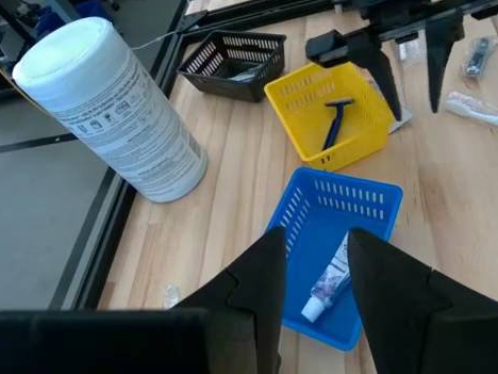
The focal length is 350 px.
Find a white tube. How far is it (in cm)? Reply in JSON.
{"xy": [82, 74], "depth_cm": 31.5}
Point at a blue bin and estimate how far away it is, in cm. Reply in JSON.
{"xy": [332, 202], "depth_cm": 38.4}
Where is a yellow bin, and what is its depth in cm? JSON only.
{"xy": [299, 93], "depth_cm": 47.7}
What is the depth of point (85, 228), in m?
1.665
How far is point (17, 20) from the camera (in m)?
2.350
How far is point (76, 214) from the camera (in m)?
1.741
